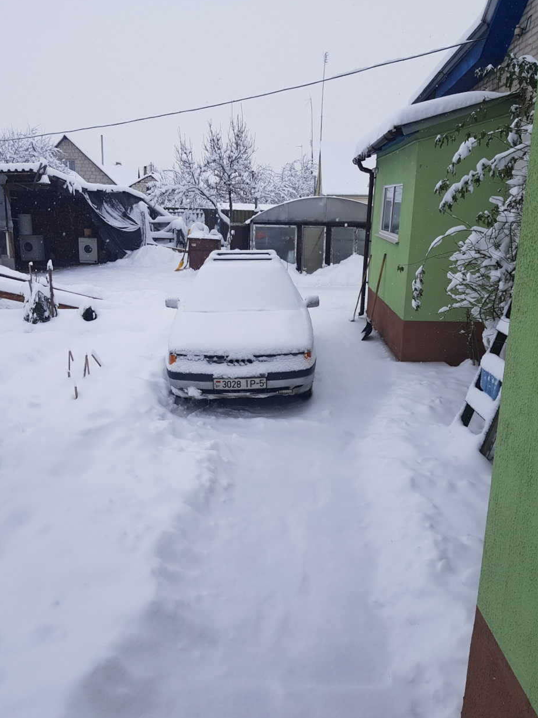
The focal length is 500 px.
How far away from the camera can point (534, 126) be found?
1.54 m

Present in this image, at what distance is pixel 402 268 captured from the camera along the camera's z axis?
23.2ft

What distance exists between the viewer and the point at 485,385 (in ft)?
15.3

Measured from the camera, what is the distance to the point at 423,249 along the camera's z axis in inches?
267

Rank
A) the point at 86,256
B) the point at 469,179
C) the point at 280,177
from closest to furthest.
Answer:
the point at 469,179
the point at 86,256
the point at 280,177

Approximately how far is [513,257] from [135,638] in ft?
15.1

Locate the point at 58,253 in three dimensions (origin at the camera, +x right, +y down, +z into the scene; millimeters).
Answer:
(-8733, -4374, 20956)

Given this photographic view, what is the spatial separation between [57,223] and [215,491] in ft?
65.2

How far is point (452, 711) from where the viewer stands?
227cm

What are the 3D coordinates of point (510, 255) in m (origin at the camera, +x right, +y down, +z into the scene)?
(2.38, -1.02, 4.96)

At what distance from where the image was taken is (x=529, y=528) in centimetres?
149

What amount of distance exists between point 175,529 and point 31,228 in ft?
65.2

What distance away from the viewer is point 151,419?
503 cm

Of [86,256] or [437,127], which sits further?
[86,256]

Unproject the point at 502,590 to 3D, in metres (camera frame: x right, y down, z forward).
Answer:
(0.76, 0.76, 1.66)

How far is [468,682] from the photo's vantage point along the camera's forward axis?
197 cm

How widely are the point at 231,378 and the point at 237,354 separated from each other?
256 millimetres

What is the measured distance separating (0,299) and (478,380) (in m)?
11.0

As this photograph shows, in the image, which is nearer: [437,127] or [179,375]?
[179,375]

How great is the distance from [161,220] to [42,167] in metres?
7.77

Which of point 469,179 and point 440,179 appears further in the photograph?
point 440,179

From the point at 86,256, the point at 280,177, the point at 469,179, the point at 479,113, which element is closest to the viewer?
the point at 469,179

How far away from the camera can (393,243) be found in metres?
7.91
